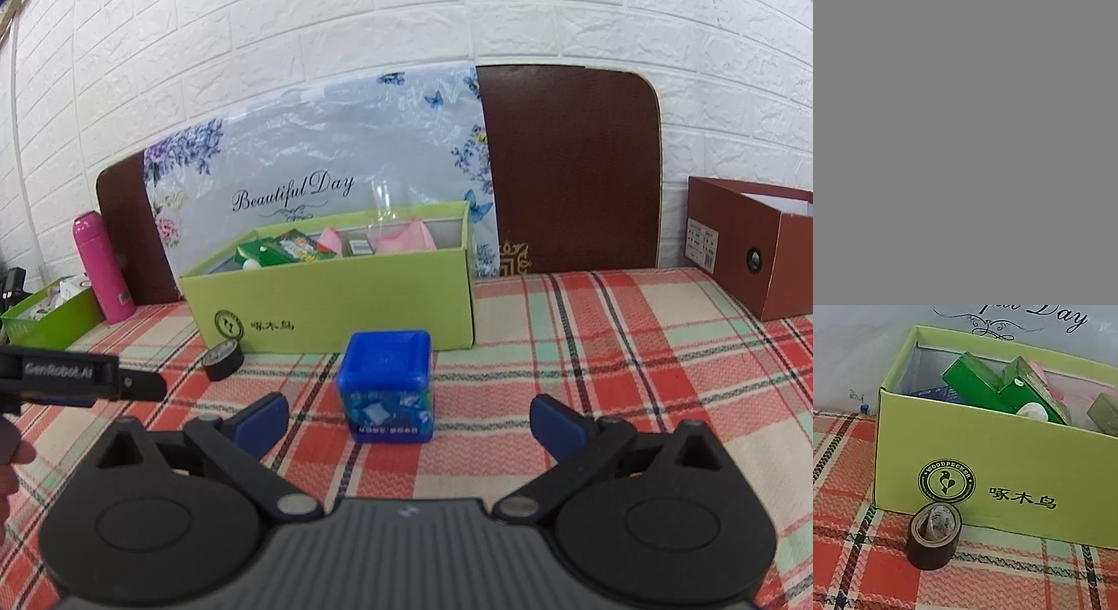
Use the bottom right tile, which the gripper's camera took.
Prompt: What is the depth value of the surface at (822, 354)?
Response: 39.1 cm

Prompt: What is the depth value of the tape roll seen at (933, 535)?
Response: 25.8 cm

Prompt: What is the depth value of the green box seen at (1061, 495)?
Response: 27.8 cm

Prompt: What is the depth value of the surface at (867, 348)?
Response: 39.0 cm

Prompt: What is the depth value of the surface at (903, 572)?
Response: 24.9 cm

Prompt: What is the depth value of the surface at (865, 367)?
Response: 40.1 cm

